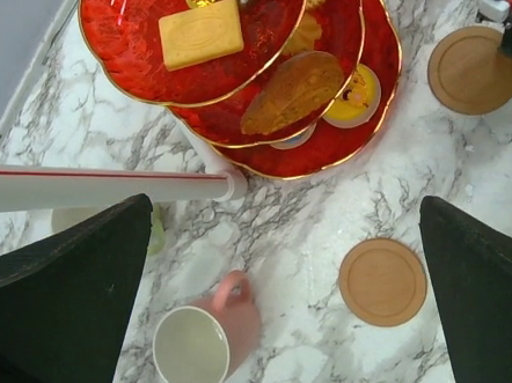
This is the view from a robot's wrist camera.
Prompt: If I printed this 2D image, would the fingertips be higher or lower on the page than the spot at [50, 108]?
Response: Lower

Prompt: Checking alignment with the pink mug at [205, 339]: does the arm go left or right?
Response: Left

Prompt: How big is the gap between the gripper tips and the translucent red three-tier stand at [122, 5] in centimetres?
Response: 23.6cm

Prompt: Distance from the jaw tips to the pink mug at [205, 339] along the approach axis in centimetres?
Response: 7.6cm

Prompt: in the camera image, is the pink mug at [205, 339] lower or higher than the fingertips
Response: Lower

